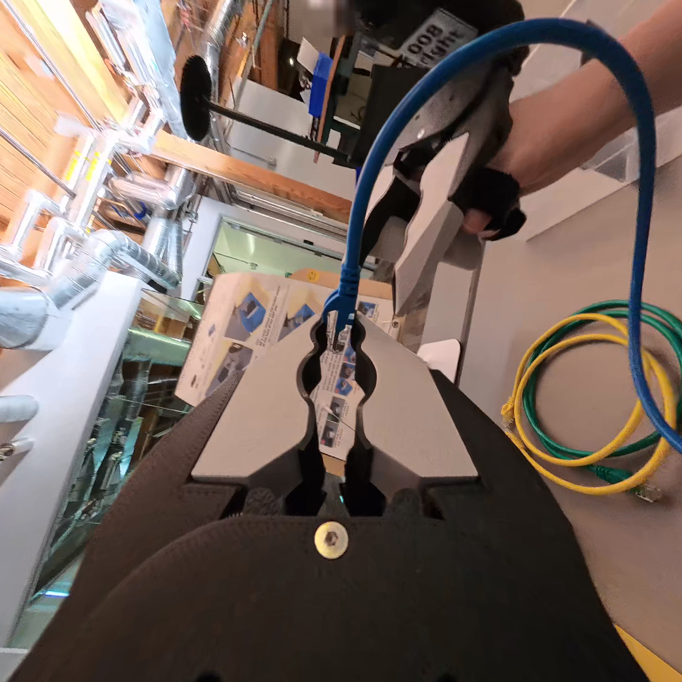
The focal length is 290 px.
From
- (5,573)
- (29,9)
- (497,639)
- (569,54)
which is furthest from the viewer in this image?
(5,573)

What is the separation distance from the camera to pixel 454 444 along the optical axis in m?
0.071

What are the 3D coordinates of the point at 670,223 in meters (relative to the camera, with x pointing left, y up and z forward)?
(-0.305, 0.109, 0.265)

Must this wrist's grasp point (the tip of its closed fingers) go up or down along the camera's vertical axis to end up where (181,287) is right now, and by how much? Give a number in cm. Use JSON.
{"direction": "up", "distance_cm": 69.9}

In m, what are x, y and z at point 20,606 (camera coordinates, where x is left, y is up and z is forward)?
(2.402, -1.995, 2.147)

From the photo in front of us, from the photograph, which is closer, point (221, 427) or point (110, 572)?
point (110, 572)

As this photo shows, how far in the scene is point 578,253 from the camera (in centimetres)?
34.9

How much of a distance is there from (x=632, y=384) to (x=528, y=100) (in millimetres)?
252

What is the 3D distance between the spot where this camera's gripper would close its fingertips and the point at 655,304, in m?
0.306

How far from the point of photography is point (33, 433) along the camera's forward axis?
2.267 m

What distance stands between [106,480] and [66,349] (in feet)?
6.740

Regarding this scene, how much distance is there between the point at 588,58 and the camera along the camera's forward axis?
34.6 cm

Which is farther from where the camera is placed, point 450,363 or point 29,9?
point 29,9

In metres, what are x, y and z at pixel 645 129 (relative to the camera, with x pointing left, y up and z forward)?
(-0.116, 0.081, 0.109)

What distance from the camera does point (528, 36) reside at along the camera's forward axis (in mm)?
89

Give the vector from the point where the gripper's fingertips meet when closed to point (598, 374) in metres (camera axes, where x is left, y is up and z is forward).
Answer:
(-0.260, -0.048, 0.136)

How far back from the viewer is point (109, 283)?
2483mm

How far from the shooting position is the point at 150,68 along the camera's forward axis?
227.5 cm

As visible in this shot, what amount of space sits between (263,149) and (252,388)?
5.995m

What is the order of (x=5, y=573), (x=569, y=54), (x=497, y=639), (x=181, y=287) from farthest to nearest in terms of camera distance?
(x=181, y=287)
(x=5, y=573)
(x=569, y=54)
(x=497, y=639)

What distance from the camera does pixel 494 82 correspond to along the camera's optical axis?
15.0 centimetres

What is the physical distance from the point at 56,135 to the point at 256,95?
3.621m

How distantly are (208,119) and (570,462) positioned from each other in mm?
2419

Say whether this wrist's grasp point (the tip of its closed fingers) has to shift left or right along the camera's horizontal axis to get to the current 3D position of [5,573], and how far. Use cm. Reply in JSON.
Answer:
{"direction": "left", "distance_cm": 251.1}

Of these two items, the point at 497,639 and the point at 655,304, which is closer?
the point at 497,639

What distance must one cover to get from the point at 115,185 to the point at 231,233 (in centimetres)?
168.7

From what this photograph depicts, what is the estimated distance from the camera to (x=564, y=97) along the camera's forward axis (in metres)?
0.171
